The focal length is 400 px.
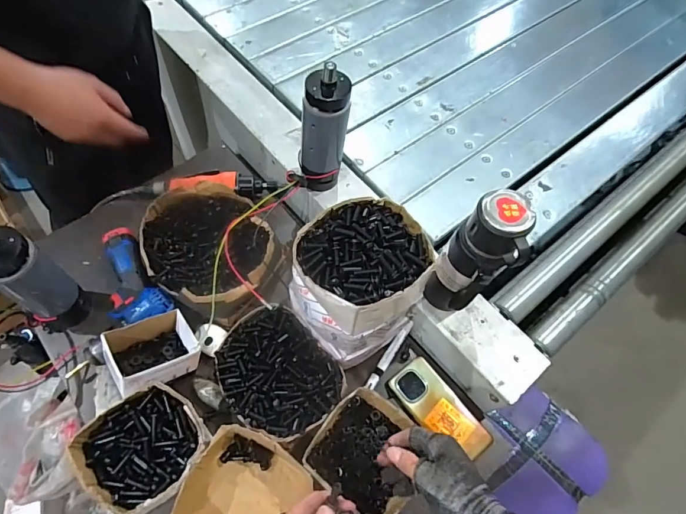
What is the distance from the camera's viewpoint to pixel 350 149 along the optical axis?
814 mm

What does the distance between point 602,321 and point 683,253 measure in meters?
0.532

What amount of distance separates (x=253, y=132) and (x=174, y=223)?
251mm

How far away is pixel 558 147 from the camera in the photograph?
33.16 inches

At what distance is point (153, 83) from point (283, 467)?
0.879 meters

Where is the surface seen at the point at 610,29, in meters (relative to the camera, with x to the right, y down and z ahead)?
(0.684, -0.587, 1.085)

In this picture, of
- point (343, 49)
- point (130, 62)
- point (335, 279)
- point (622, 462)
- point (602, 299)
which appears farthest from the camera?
point (622, 462)

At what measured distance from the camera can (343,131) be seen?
2.154ft

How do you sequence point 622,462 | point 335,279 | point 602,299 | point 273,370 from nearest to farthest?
1. point 335,279
2. point 273,370
3. point 602,299
4. point 622,462

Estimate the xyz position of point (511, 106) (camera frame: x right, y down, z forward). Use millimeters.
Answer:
(367, -333, 916)

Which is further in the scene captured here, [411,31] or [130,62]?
[411,31]

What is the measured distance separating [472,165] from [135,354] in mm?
708

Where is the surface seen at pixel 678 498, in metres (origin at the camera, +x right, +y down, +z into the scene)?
(1.043, 0.757, 1.332)

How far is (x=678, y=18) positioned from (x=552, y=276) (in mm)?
935

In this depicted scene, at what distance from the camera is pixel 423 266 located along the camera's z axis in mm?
491

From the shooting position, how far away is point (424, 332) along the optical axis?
698 mm

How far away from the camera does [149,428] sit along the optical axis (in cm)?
56.1

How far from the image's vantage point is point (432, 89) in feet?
2.969

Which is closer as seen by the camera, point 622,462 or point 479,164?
point 479,164

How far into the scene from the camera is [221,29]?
95.4 centimetres

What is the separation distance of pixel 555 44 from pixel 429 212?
0.627 metres

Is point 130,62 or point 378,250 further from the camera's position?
point 130,62

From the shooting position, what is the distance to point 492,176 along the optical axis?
0.810 m
